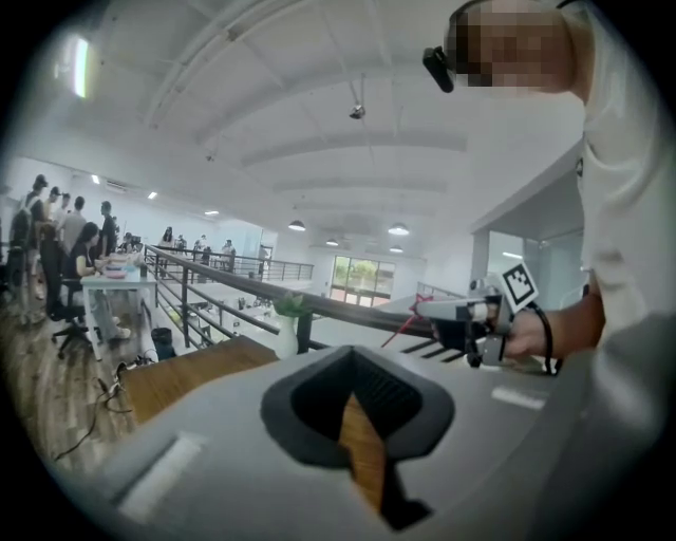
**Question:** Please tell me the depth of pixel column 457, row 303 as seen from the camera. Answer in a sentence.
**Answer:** The depth is 21 centimetres.

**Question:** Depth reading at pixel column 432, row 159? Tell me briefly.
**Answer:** Maybe 273 centimetres.

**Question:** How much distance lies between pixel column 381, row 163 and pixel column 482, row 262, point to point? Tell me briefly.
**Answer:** About 307 centimetres, straight-line.

